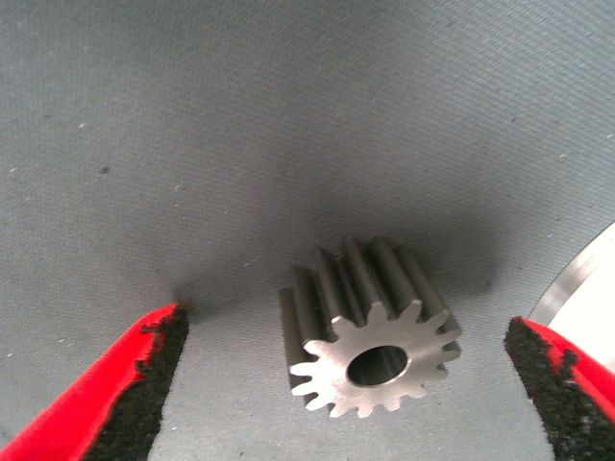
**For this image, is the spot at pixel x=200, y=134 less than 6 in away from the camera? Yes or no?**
Yes.

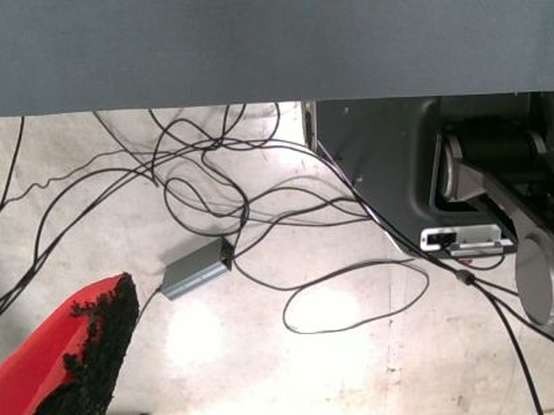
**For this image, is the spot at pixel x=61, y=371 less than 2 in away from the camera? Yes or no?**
No.

